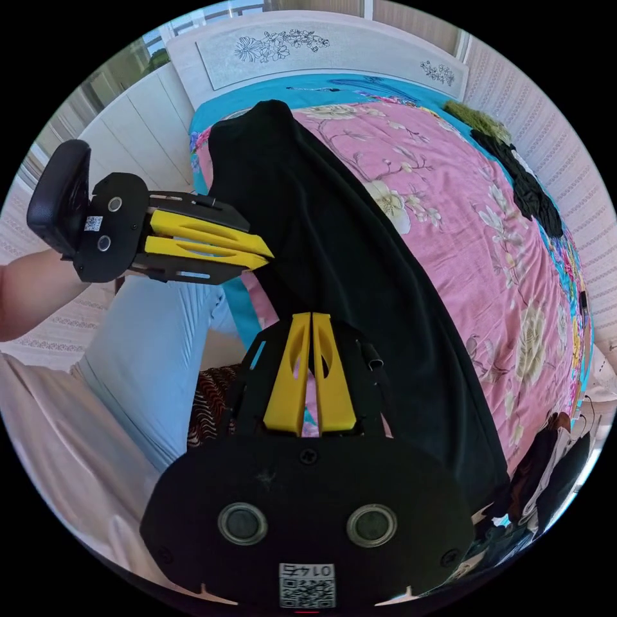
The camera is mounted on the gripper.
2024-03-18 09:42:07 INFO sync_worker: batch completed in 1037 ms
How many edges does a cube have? Twelve edges
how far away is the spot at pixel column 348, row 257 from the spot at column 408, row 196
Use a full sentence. The distance from the spot at column 408, row 196 to the spot at pixel column 348, row 257 is 6.9 inches.
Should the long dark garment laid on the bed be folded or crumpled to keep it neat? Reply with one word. Folded
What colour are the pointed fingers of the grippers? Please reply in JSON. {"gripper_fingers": "yellow"}
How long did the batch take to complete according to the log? 1037 ms
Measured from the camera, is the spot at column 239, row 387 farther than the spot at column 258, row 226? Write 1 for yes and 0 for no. 0
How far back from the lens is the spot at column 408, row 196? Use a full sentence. The camera is separated from the spot at column 408, row 196 by 9.5 inches.
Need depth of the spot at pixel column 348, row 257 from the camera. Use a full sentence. The estimated depth of the spot at pixel column 348, row 257 from the camera is 8.9 inches.
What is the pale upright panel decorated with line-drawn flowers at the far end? It is the headboard of the bed.
